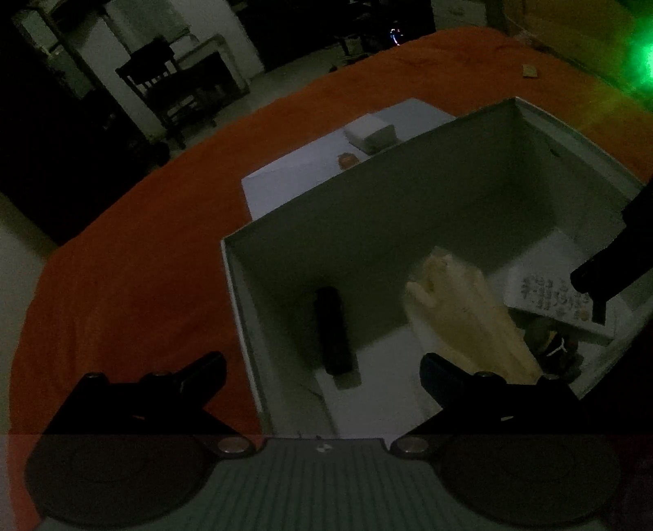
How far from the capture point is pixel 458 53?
574mm

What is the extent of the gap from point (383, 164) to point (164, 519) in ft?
0.904

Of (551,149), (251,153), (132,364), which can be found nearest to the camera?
(551,149)

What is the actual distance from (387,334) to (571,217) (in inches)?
9.79

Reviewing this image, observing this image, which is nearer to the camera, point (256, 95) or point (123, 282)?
point (123, 282)

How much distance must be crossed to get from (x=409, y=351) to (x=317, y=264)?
127 millimetres

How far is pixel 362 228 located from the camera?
300 millimetres

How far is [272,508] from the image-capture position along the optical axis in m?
0.041

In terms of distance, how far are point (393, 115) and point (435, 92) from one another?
0.165 metres

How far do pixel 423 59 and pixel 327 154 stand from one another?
1.617 feet

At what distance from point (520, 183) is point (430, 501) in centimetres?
39.1

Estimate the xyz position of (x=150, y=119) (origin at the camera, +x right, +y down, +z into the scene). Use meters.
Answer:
(-1.699, -1.601, 2.242)

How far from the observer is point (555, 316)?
216mm

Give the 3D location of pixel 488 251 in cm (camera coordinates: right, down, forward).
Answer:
(17.6, -3.6, 29.7)

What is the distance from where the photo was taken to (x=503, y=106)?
0.237 m

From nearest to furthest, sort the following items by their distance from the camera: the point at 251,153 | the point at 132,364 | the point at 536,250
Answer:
the point at 536,250, the point at 132,364, the point at 251,153

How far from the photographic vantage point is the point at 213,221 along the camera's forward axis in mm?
508

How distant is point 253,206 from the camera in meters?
0.418

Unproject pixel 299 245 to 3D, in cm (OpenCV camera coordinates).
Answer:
(-2.6, -3.8, 28.8)

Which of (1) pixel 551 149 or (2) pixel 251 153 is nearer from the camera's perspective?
(1) pixel 551 149

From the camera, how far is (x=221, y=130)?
2.447 feet

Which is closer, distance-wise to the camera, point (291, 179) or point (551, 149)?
point (551, 149)

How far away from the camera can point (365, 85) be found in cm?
60.3
